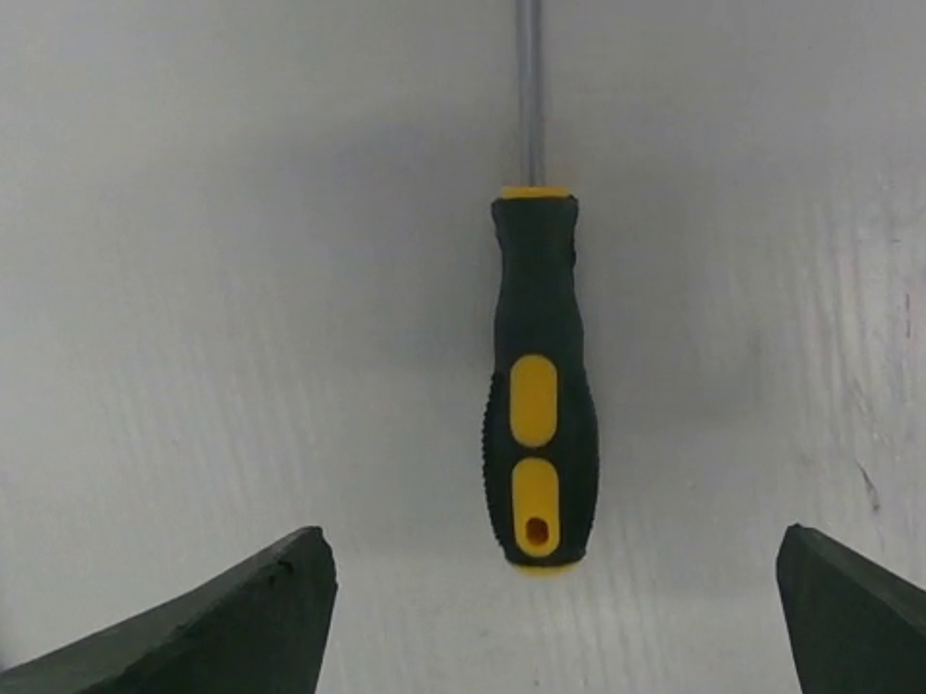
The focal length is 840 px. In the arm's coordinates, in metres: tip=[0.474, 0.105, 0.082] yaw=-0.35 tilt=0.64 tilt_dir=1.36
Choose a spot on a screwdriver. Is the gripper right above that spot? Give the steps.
Screwdriver: pixel (538, 404)
Going straight down, the gripper lands at: (572, 496)
Gap right in the picture ≈ -0.007 m
Gap up in the picture ≈ 0.019 m
Picture right, in the arm's axes = (cos(yaw), sin(yaw)) = (cos(-0.35), sin(-0.35)) = (0.939, -0.343)
Picture up, in the arm's axes = (-sin(yaw), cos(yaw)) = (0.343, 0.939)
Move = gap right × picture right + gap up × picture up = -0.007 × (0.939, -0.343) + 0.019 × (0.343, 0.939) = (0.000, 0.020) m
Target = tip + move = (0.474, 0.105) + (0.000, 0.020) = (0.474, 0.125) m
Distance to move = √(0.000² + 0.020²) = 0.02000 m
Lined up (within 0.02 m)? 0.02000 ≥ 0.02, so no
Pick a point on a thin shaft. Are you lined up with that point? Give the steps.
Thin shaft: pixel (526, 74)
Going straight down, the gripper lands at: (572, 496)
Gap right in the picture ≈ -0.011 m
Gap up in the picture ≈ 0.085 m
Picture right, in the arm's axes = (cos(yaw), sin(yaw)) = (cos(-0.35), sin(-0.35)) = (0.939, -0.343)
Picture up, in the arm's axes = (-sin(yaw), cos(yaw)) = (0.343, 0.939)
Move = gap right × picture right + gap up × picture up = -0.011 × (0.939, -0.343) + 0.085 × (0.343, 0.939) = (0.019, 0.084) m
Target = tip + move = (0.474, 0.105) + (0.019, 0.084) = (0.493, 0.189) m
Distance to move = √(0.019² + 0.084²) = 0.086 m
Lined up (within 0.02 m)? 0.086 ≥ 0.02, so no
